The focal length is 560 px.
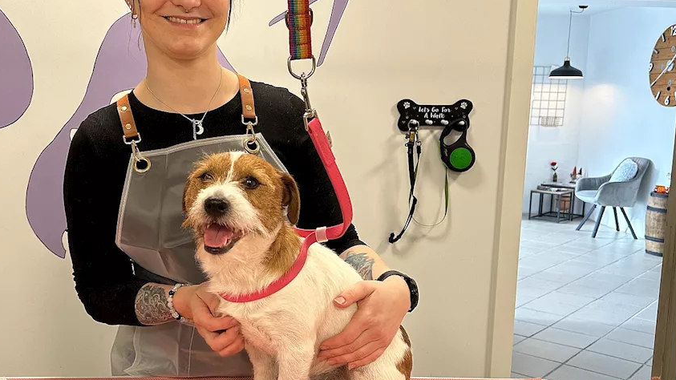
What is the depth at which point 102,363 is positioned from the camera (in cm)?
197

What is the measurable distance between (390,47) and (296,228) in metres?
1.10

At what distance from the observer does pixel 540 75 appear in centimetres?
987

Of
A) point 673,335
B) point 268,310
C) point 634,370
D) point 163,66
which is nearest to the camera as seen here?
point 673,335

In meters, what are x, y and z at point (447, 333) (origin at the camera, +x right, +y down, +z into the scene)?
(0.40, 0.53, 2.16)

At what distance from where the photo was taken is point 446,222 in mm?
2104

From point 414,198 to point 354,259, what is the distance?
33.8 inches

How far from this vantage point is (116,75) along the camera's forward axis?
1.83 metres

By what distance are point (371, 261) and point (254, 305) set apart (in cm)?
32

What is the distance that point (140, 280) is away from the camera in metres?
1.25

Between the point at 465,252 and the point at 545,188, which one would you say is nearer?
the point at 465,252

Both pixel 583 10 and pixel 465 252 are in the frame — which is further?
pixel 583 10

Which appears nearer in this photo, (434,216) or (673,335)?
(673,335)

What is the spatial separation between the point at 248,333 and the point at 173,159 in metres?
0.40

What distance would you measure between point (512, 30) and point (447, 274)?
89cm

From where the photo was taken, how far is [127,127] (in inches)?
46.0

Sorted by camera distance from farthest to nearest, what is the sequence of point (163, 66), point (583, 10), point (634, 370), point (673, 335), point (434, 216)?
point (583, 10), point (634, 370), point (434, 216), point (163, 66), point (673, 335)

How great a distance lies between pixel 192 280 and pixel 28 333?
39.7 inches

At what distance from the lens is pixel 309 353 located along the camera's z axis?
102 centimetres

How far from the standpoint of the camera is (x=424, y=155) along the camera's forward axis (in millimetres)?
2065

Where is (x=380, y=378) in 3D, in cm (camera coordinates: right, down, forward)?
(8, 36, 110)

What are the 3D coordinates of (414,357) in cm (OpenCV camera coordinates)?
(28, 63, 218)

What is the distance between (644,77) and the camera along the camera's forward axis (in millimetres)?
8335
